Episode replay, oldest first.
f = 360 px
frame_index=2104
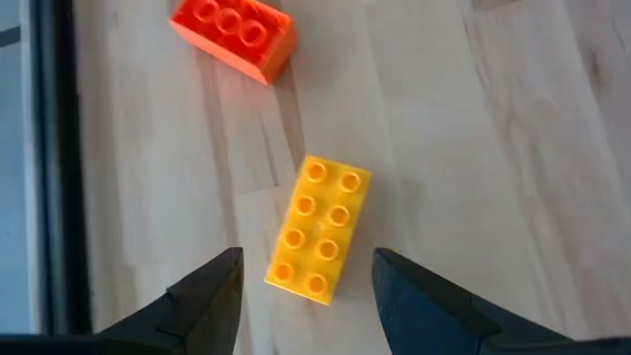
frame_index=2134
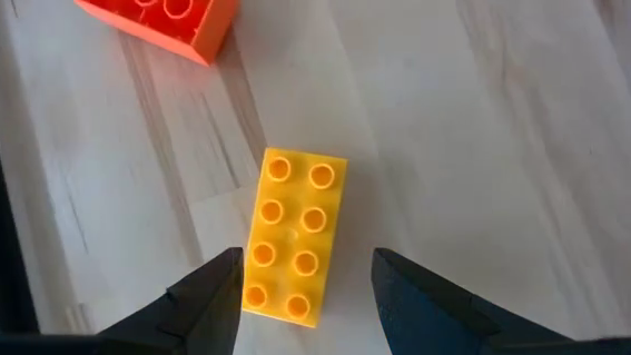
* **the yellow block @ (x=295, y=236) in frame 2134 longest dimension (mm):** 63
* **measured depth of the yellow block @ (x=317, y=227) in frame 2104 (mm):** 167
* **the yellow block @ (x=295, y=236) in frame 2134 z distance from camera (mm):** 135
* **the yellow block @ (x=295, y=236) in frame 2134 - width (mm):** 31
